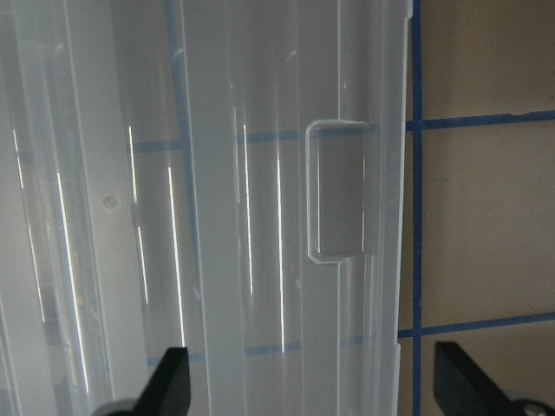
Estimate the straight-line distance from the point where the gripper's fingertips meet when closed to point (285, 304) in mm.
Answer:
297

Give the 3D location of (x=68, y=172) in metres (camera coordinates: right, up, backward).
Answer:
(-0.210, 0.036, -0.400)

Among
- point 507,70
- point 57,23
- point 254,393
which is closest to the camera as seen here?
point 57,23

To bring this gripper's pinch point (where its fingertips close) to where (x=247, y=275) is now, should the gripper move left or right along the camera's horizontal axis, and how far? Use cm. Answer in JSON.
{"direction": "left", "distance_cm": 4.6}

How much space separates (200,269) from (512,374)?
0.405 m

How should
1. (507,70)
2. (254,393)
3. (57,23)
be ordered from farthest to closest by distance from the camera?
1. (254,393)
2. (507,70)
3. (57,23)

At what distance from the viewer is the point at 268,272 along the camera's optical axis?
0.443 m

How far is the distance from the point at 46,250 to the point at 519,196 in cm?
51.4

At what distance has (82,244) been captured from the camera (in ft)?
1.363

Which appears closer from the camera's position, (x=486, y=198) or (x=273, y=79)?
(x=273, y=79)

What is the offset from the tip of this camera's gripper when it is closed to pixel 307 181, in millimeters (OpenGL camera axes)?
(18, 86, -267)

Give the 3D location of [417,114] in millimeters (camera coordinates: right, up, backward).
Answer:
(145, 98, -424)

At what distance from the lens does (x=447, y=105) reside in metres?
0.425

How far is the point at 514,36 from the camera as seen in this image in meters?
0.416

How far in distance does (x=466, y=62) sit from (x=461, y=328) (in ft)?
0.987

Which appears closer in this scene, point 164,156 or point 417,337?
point 164,156

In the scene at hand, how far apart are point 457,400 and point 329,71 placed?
344 mm

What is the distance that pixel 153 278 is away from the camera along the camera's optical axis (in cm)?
43.1

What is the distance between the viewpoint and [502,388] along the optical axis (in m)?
0.501

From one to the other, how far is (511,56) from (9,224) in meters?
0.543

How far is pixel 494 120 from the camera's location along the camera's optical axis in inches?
17.02

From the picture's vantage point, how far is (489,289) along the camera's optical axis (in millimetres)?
472

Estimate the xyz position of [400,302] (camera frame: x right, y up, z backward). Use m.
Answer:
(0.139, -0.108, -0.465)

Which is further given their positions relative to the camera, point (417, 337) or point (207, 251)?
point (417, 337)

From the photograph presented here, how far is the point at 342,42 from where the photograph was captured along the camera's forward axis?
40.2cm

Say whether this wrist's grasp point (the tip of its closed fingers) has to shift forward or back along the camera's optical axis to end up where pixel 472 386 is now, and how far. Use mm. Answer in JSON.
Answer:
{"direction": "back", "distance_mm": 45}

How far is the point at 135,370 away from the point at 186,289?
11.1 centimetres
